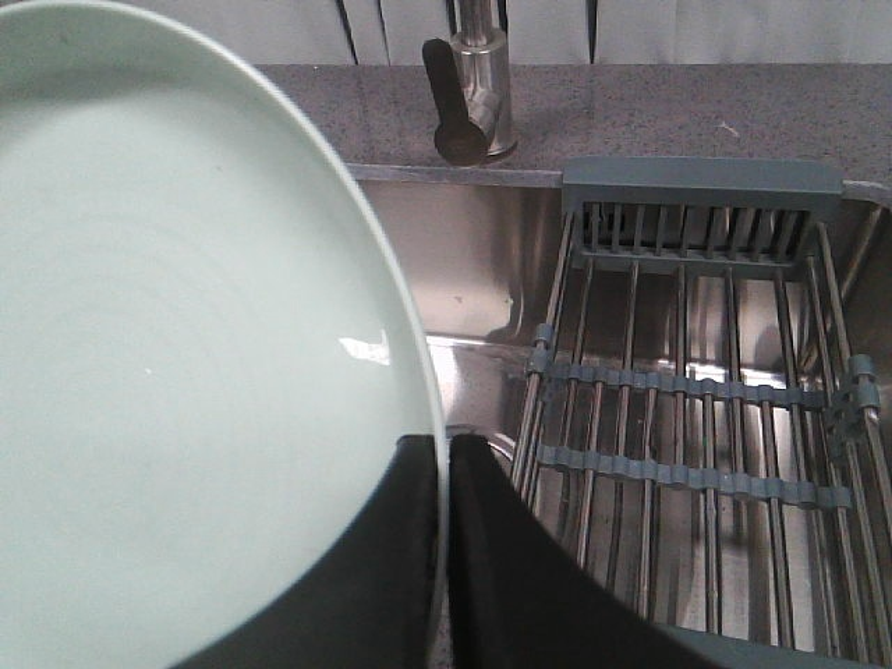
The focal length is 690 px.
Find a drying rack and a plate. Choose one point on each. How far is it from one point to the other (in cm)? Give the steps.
Drying rack: at (707, 467), depth: about 44.6 cm
Plate: at (215, 365), depth: about 16.2 cm
Gap across the image: about 23.7 cm
Depth gap = 44.6 - 16.2 = 28.4 cm
Distance = sqrt(gap across the image^2 + depth gap^2) = sqrt(23.7^2 + 28.4^2) = 37.0 cm
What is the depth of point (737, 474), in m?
0.43
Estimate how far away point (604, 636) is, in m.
0.07
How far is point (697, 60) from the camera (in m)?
0.64
